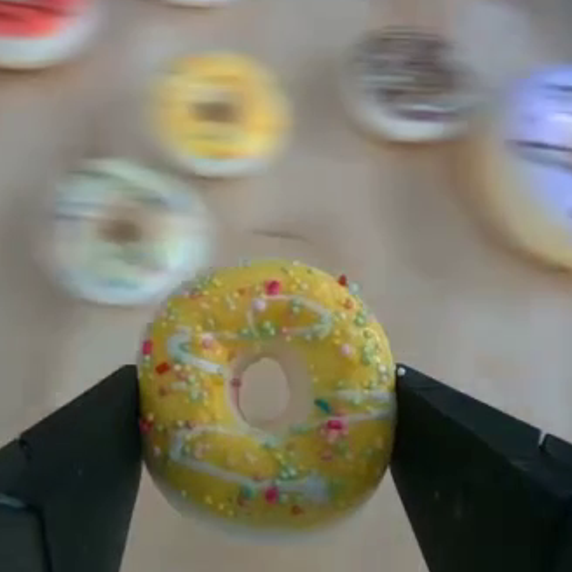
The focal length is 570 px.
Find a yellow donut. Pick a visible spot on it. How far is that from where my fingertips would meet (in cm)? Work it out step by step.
Where the fingertips would meet: pixel (275, 395), depth ~ 10.9 cm
Yellow donut: pixel (251, 476), depth ~ 8.9 cm
Forward = object depth - fingertip depth = 8.9 - 10.9 = -2.0 cm
Right of the fingertips ~ -0.6 cm
Down from the fingertips ~ 1.0 cm
Total distance = sqrt(forward**2 + right**2 + down**2) = sqrt((-2.0)**2 + (-0.6)**2 + 1.0**2) = 2.3 cm
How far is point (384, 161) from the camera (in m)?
0.222
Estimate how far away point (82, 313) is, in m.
0.182
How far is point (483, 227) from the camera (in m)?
0.219
